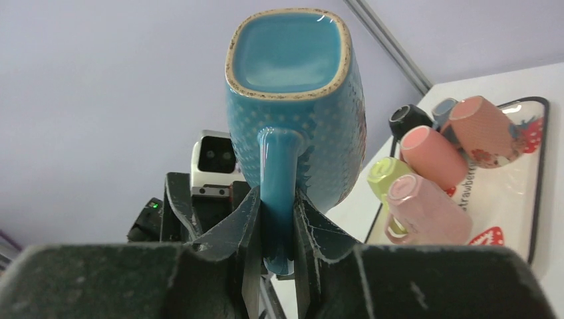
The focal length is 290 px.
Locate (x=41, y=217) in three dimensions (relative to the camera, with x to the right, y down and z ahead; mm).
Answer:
(-548, 131, 653)

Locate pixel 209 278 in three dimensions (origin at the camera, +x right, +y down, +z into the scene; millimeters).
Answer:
(-11, 18, 44)

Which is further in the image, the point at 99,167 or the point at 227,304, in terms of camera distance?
the point at 99,167

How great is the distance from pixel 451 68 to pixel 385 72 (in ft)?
0.545

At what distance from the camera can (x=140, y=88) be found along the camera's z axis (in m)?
0.665

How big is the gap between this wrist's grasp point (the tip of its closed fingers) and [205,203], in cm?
16.5

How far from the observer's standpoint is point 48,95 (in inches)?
24.48

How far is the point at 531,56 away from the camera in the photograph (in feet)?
1.813

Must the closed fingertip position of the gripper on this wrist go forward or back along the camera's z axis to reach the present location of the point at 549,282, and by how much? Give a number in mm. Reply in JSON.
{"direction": "forward", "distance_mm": 164}

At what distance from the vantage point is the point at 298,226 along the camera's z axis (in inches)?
3.65

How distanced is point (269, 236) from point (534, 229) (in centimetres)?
39.1

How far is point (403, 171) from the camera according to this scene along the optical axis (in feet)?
1.575

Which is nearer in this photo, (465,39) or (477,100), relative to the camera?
(477,100)

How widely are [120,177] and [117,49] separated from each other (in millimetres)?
295

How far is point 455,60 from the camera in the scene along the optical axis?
693mm

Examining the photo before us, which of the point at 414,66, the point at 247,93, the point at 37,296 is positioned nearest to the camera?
the point at 37,296

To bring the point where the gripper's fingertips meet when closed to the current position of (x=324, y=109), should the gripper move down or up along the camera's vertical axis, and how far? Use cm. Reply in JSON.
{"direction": "up", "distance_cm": 3.6}

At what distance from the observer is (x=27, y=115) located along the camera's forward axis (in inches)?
24.34

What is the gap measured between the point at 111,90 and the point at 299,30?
676 millimetres

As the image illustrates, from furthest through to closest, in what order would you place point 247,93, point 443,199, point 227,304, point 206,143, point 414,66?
point 414,66 > point 443,199 > point 206,143 > point 247,93 > point 227,304

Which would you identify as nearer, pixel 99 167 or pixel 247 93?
pixel 247 93

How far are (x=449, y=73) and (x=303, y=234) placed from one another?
819 mm

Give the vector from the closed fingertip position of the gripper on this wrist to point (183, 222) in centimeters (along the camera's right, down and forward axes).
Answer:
(-7.5, 3.2, 7.8)

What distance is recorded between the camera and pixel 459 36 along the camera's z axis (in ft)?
2.066

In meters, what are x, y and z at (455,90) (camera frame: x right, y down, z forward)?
(0.431, -0.173, 0.700)

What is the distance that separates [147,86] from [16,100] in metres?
0.263

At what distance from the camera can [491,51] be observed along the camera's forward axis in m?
0.603
